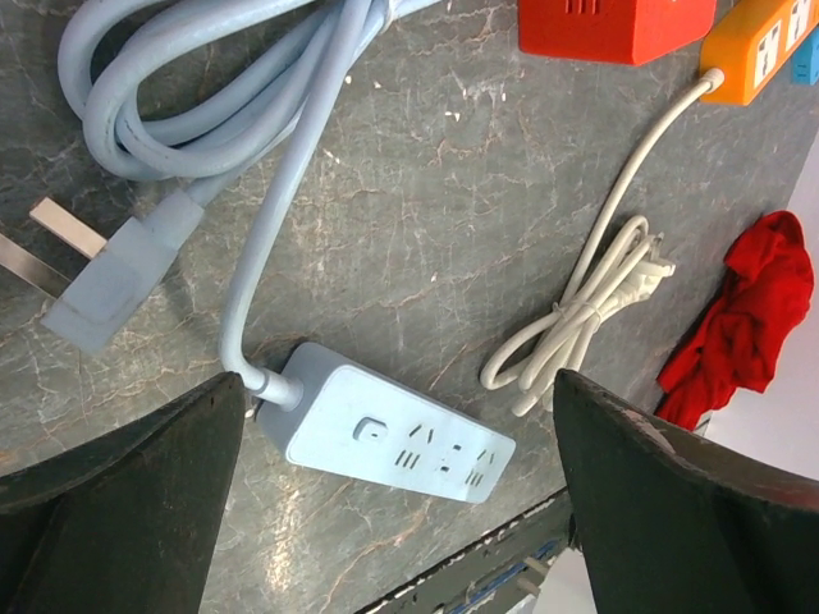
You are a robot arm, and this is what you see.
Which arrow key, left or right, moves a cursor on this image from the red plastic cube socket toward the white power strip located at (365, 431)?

Left.

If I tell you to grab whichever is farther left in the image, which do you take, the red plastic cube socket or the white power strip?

The white power strip.

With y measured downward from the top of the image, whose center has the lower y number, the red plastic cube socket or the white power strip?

The red plastic cube socket.

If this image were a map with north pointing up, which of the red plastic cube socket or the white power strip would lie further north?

The red plastic cube socket.

